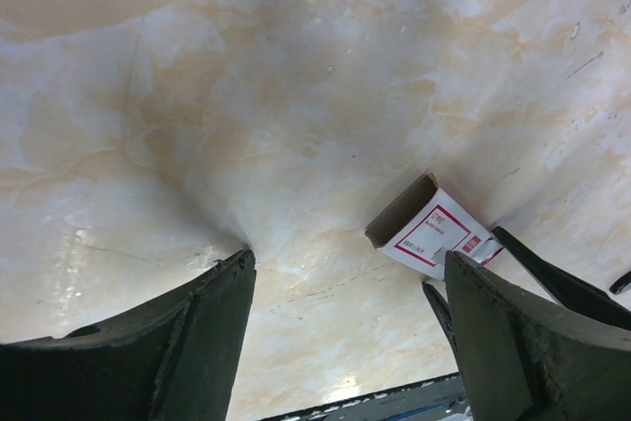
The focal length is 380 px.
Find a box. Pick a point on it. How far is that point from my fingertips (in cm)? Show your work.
Where the fingertips would meet: pixel (348, 260), depth ≈ 14.9 cm
Box: pixel (423, 227), depth ≈ 17.0 cm
Ahead = object depth - fingertip depth = 17.0 - 14.9 = 2.1 cm
Right of the fingertips ≈ 3.4 cm
Down from the fingertips ≈ -1.2 cm
Total distance = sqrt(ahead^2 + right^2 + down^2) = sqrt(2.1^2 + 3.4^2 + (-1.2)^2) = 4.2 cm
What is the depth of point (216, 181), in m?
0.12
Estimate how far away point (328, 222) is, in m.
0.16
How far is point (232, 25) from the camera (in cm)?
9.5
